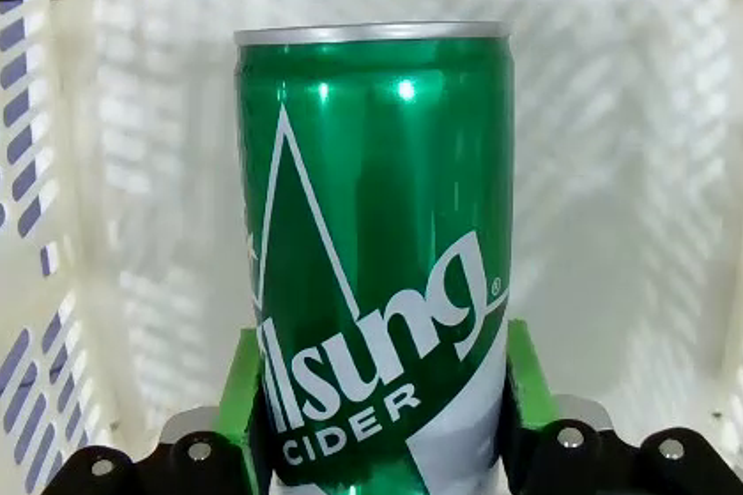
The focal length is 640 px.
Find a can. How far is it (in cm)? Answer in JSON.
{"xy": [375, 126], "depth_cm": 9.8}
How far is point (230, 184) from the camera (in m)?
0.208
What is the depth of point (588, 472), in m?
0.092
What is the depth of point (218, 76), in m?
0.200
